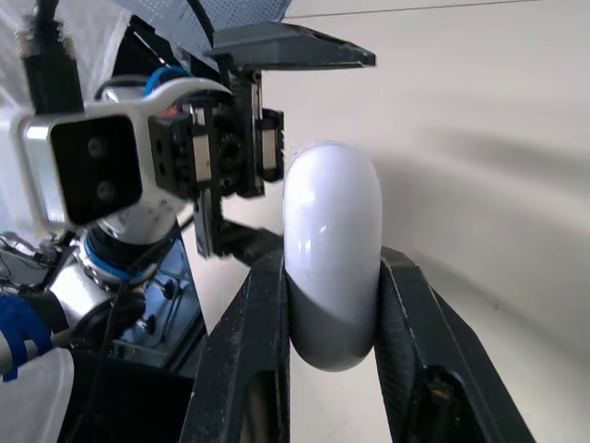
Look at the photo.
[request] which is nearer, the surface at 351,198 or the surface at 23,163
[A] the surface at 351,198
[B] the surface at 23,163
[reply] A
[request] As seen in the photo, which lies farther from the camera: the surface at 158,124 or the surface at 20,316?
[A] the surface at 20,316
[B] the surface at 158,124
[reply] A
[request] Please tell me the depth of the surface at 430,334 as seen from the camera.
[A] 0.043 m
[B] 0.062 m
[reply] B
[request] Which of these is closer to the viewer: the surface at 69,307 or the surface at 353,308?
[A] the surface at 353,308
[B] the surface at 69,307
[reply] A
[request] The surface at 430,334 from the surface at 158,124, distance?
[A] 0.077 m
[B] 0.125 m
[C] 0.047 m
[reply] B
